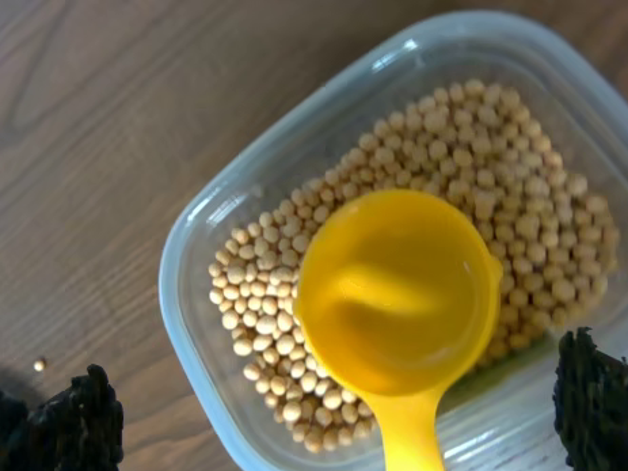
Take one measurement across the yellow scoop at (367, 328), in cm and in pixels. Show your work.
Real size: about 5.9 cm
Opposite edges: (295, 307), (474, 360)
Apparent size = sqrt((474 - 295)^2 + (360 - 307)^2) = 187 px
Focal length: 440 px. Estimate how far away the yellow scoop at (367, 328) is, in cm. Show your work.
Depth = focal length * real size / apparent size = 440 * 5.9 / 187 = 13.9 cm
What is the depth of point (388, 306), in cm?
14.8
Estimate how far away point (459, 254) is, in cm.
13.3
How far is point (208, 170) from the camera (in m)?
0.246
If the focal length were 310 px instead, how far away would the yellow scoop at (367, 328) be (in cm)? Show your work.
Depth = focal length * real size / apparent size = 310 * 5.9 / 187 = 9.8 cm
